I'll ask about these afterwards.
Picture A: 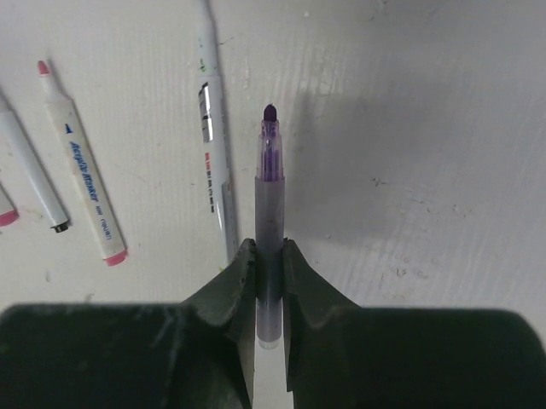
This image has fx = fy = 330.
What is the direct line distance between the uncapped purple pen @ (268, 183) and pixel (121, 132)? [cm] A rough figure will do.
Around 9 centimetres.
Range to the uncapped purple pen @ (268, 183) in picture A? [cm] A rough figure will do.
Around 12 centimetres.
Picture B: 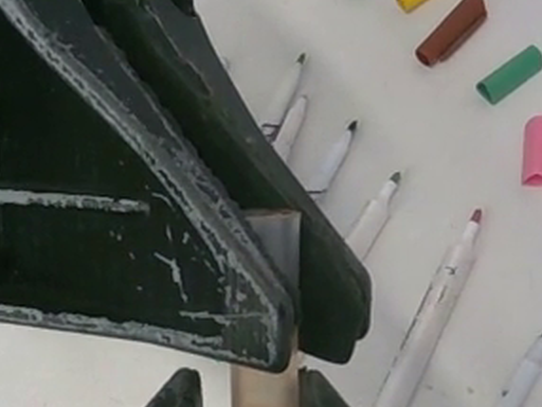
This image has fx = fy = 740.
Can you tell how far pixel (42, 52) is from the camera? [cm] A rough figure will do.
Around 13 centimetres.
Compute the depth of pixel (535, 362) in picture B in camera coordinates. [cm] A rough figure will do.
Around 30 centimetres.
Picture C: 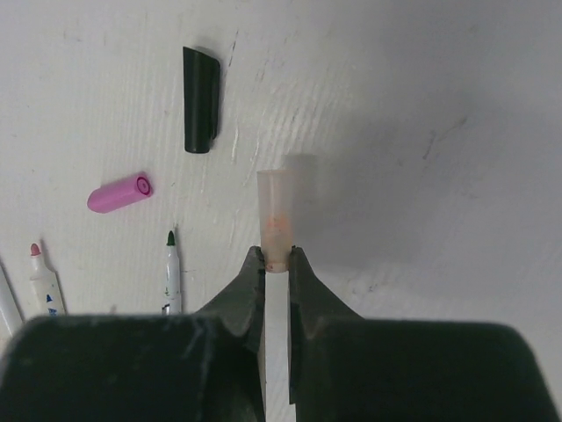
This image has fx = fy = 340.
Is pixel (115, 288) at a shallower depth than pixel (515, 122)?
No.
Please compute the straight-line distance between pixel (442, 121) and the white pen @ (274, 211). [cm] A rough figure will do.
Around 7 centimetres.
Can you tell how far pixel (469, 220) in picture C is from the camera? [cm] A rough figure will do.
Around 14 centimetres.
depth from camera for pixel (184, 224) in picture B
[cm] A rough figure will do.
Around 12 centimetres.
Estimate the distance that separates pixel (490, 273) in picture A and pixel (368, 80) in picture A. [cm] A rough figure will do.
Around 10 centimetres.
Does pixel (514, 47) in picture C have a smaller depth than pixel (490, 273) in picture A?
Yes.
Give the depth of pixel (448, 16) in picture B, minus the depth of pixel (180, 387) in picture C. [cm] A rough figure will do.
35 centimetres.
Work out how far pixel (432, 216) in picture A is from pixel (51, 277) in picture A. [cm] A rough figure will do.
Around 24 centimetres.
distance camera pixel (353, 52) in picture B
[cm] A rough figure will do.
Around 40 centimetres.
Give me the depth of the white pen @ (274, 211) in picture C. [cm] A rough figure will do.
Around 14 centimetres.
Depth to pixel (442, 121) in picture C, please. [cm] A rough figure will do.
Around 13 centimetres.
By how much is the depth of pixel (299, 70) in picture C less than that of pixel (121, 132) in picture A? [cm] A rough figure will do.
3 centimetres.
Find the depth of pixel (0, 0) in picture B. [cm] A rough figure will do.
Around 13 centimetres.
